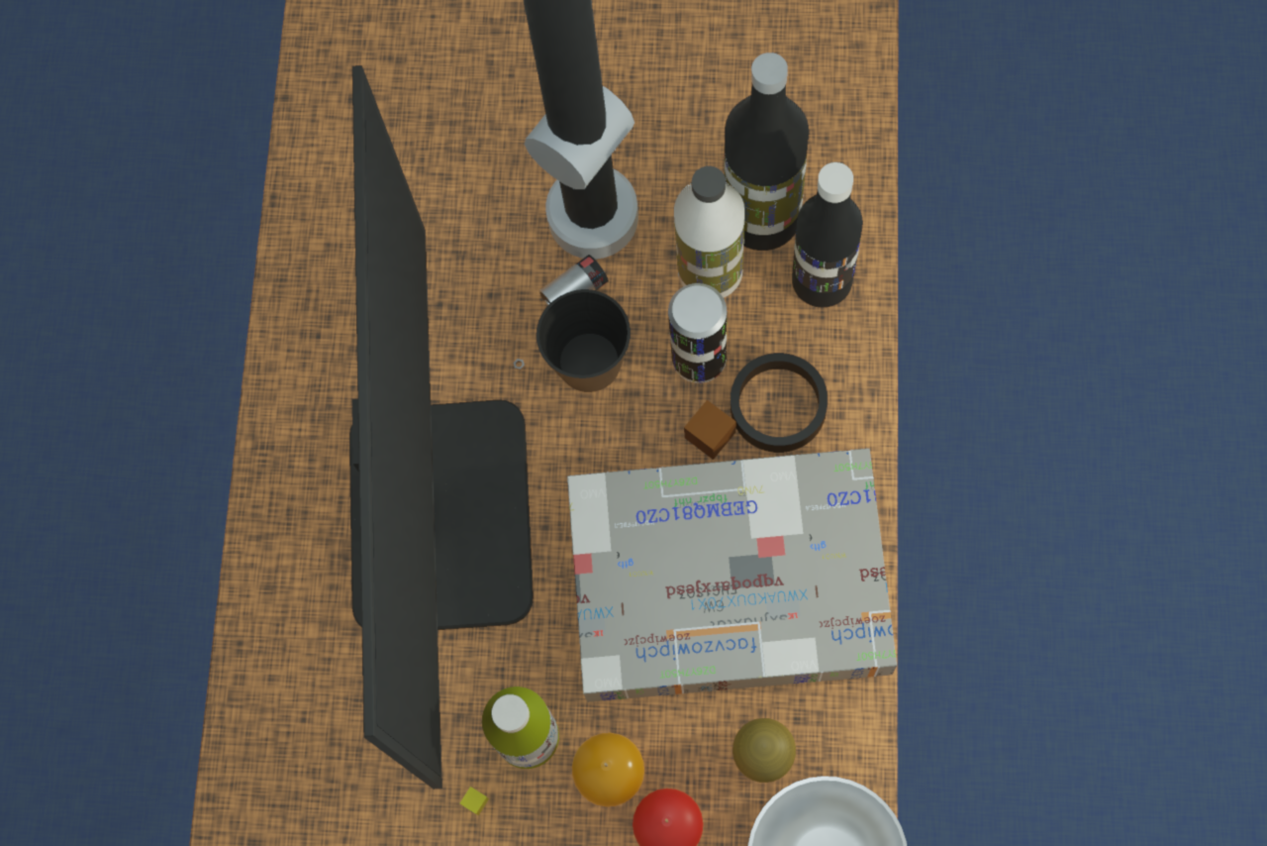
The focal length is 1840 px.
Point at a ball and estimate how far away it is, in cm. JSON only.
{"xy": [764, 750], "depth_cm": 161.4}
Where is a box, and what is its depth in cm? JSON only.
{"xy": [730, 576], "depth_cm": 167.0}
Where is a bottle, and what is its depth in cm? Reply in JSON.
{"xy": [521, 727], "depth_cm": 154.7}
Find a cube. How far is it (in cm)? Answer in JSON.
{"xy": [474, 800], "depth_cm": 165.1}
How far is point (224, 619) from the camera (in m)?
1.73
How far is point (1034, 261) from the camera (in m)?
2.54
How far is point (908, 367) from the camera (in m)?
2.51
